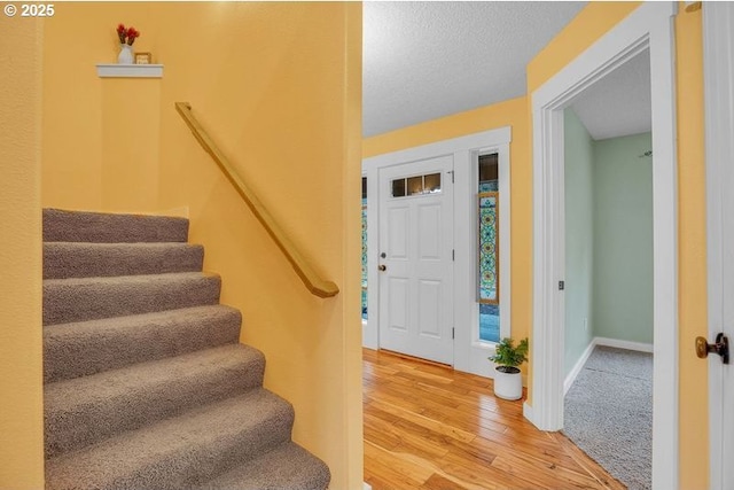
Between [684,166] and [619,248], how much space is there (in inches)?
131

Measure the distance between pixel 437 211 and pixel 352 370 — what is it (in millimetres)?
2308

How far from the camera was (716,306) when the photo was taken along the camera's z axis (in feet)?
3.31

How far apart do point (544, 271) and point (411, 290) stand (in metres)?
1.59

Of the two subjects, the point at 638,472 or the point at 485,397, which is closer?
the point at 638,472

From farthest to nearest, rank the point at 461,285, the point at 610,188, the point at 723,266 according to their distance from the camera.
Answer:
the point at 610,188 → the point at 461,285 → the point at 723,266

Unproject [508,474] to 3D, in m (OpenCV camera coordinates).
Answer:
(0.74, 1.20, 1.70)

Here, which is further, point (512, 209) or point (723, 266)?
point (512, 209)

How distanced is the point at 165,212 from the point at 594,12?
3.04 metres

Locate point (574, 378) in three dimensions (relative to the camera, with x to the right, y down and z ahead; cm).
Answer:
(190, 122, 300)

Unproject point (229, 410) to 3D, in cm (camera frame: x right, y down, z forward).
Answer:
(-59, 71, 141)

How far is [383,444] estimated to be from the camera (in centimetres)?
197

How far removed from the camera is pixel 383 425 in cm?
218

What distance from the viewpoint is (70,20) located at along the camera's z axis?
2533mm

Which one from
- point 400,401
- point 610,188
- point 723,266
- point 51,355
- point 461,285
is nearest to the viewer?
point 723,266

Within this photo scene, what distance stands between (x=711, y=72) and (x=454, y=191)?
2.19 meters

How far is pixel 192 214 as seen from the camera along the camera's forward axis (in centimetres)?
229

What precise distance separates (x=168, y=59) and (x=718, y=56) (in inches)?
126

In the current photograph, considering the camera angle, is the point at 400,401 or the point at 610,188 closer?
the point at 400,401

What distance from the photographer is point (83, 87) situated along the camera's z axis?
8.55ft

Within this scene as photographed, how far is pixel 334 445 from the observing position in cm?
135

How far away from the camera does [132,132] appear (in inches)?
105

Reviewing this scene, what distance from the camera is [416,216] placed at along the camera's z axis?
3484mm
